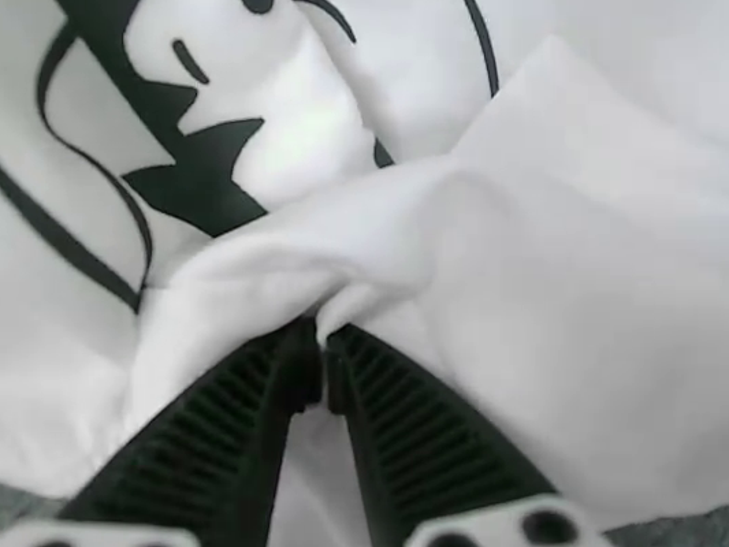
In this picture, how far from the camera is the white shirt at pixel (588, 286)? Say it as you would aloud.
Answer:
Fourteen centimetres.
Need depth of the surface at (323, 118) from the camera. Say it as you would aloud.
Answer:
Thirteen centimetres.
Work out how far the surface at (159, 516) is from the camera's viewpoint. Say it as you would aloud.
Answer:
Nine centimetres.
